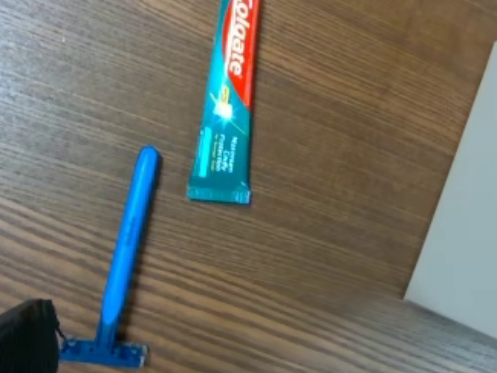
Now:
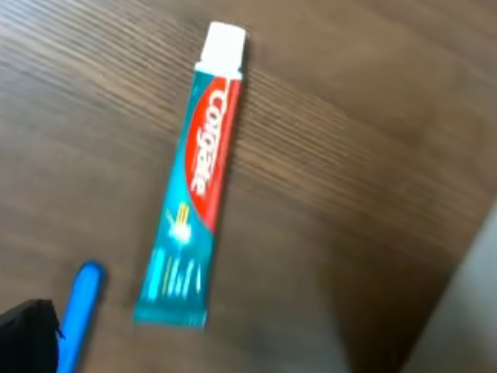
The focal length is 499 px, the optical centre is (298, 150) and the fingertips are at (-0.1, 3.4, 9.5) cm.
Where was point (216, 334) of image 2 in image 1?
[260, 214]
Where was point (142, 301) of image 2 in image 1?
[194, 180]
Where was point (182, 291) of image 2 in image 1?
[228, 166]
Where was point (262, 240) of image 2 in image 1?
[289, 128]
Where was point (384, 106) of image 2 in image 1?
[373, 15]
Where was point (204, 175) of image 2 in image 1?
[239, 59]
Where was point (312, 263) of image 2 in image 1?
[334, 147]
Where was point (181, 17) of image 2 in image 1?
out of view
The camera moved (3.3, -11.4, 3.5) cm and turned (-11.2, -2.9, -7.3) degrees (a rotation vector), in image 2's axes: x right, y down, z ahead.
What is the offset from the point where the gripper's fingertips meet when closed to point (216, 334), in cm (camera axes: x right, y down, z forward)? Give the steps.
Match in image 1: (260, 214)
Lens distortion: small
Corrected for the turn = (260, 214) rotated by (11.2, 2.9, 7.3) degrees = (284, 113)
Parallax in y = 113 - 334 = -221 px
Pixels from centre = 113 - 150 = -37 px
Depth = (focal length * move down - pixels from centre * move ahead) / parallax = (499 * (-11.4) - (-37) * 3.5) / (-221) = (-5688.6 - (-129.5)) / (-221) = -5559.1 / (-221) = 25.2 cm
Right of the camera = (x - centre x) * depth / focal length = (216 - 298) * 25.2 / 499 = -4.1 cm
Down from the camera = (y - centre y) * depth / focal length = (334 - 150) * 25.2 / 499 = 9.3 cm
Offset = (right, down, depth) - fingertips = (-4.1, 9.3, 25.2) - (-0.1, 3.4, 9.5) = (-4.0, 5.9, 15.7) cm
Between the fingers? no
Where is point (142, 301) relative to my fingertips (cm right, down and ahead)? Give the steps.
Match in image 1: (194, 180)
Lens distortion: small
Corrected for the turn = (194, 180) rotated by (11.2, 2.9, 7.3) degrees = (222, 70)
Parallax in y = 70 - 301 = -231 px
Pixels from centre = 70 - 150 = -80 px
Depth = (focal length * move down - pixels from centre * move ahead) / parallax = (499 * (-11.4) - (-80) * 3.5) / (-231) = (-5688.6 - (-280)) / (-231) = -5408.6 / (-231) = 23.4 cm
Right of the camera = (x - centre x) * depth / focal length = (142 - 298) * 23.4 / 499 = -7.3 cm
Down from the camera = (y - centre y) * depth / focal length = (301 - 150) * 23.4 / 499 = 7.1 cm
Offset = (right, down, depth) - fingertips = (-7.3, 7.1, 23.4) - (-0.1, 3.4, 9.5) = (-7.2, 3.7, 13.9) cm
Between the fingers? no
